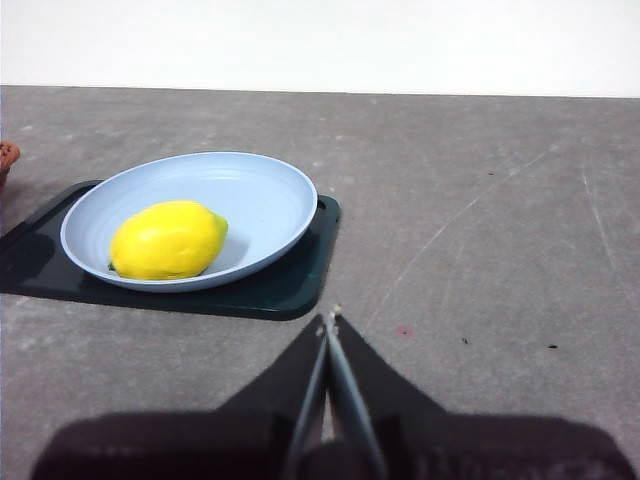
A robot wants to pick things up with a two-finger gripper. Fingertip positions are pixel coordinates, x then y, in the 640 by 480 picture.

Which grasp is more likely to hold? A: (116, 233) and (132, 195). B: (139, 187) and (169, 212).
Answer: B

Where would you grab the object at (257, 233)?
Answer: [[43, 273], [140, 241]]

